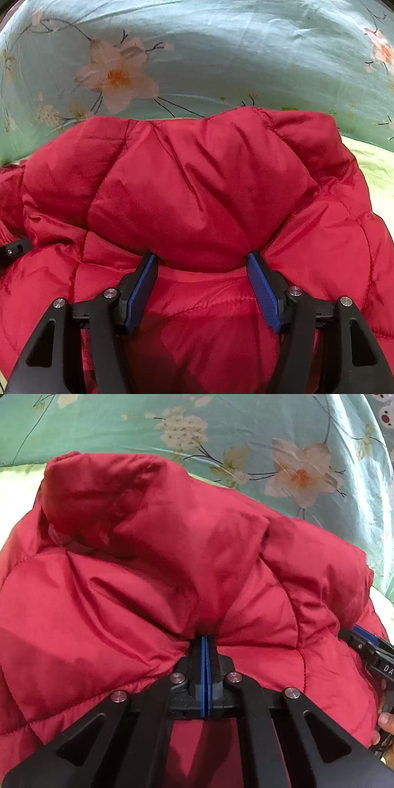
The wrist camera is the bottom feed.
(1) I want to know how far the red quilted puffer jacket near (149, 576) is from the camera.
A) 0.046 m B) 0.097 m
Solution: B)
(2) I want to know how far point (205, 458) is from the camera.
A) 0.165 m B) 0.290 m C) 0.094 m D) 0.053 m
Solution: A)
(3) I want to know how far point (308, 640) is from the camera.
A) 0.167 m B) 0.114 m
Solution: B)
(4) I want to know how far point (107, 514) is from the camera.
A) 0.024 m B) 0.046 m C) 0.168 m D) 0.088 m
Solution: D)
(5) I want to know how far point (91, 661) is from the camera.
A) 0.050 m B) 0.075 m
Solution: B)
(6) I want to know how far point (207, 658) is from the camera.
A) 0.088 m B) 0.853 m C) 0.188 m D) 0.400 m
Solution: A)
